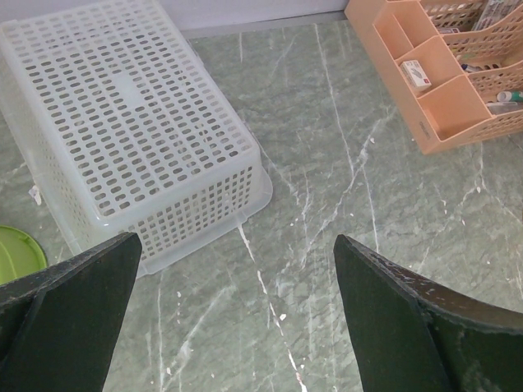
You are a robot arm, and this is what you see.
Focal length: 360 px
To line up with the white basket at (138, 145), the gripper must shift left.
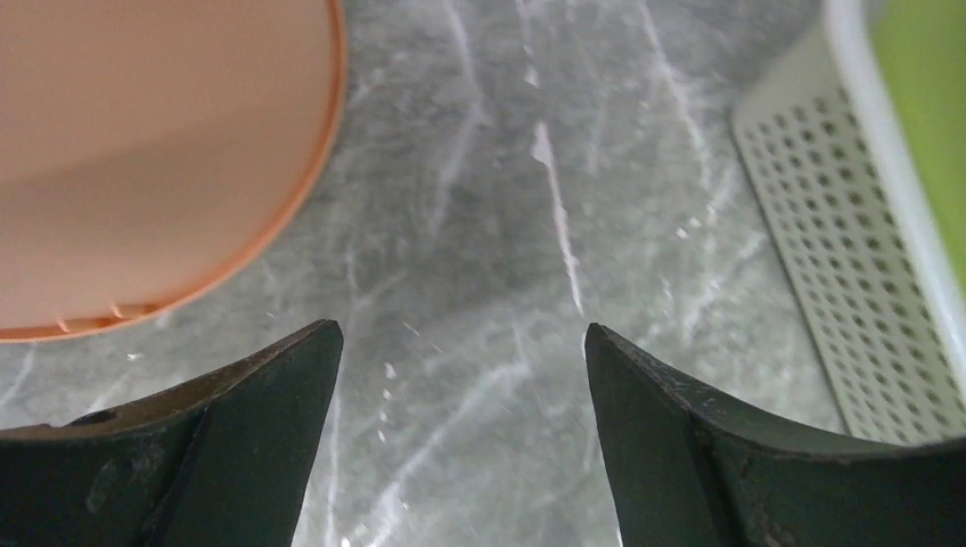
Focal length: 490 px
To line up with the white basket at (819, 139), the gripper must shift right.
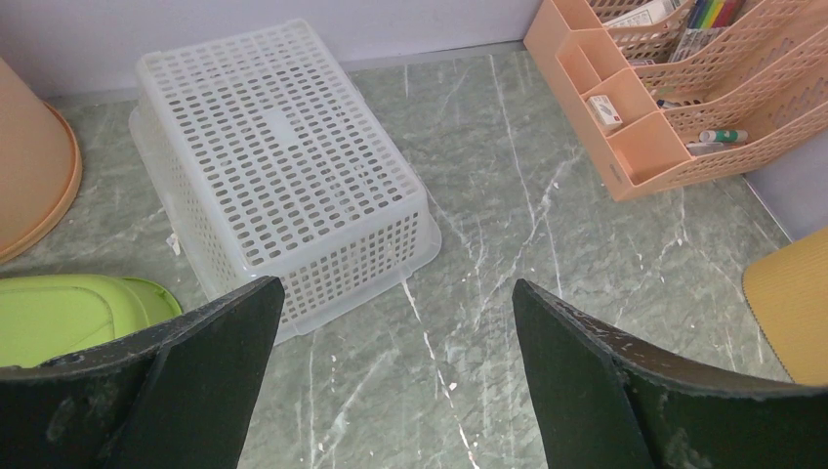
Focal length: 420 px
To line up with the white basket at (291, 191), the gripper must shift left.
